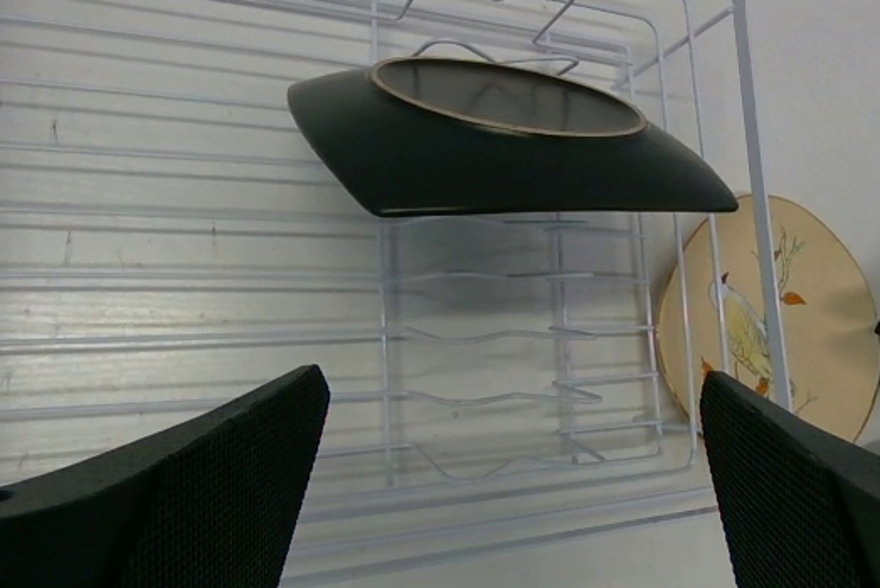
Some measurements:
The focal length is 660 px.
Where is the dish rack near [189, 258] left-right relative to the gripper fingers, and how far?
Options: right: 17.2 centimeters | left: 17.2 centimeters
left: 17.2 centimeters
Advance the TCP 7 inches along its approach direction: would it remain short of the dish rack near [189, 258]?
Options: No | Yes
No
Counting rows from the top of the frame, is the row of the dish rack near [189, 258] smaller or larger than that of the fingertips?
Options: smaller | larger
smaller
